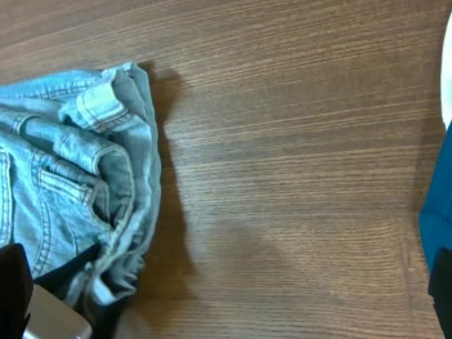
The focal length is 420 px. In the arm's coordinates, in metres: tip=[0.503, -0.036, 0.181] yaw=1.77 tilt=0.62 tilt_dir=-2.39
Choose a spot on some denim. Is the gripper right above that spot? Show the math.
Denim: pixel (35, 160)
Where the gripper would land: (342, 191)
Gap right in the image ~ -0.215 m
Gap up in the image ~ 0.018 m
Image right, in the arm's axes = (cos(yaw), sin(yaw)) = (cos(1.77), sin(1.77)) = (-0.198, 0.980)
Image up, in the arm's axes = (-sin(yaw), cos(yaw)) = (-0.980, -0.198)
Move = gap right * image right + gap up * image up = -0.215 * (-0.198, 0.980) + 0.018 * (-0.980, -0.198) = (0.025, -0.214) m
New position = tip + move = (0.503, -0.036) + (0.025, -0.214) = (0.528, -0.250) m
Distance to move = sqrt(0.025**2 + (-0.214)**2) = 0.215 m
Lined up (within 0.02 m)? 0.215 >= 0.02, so no
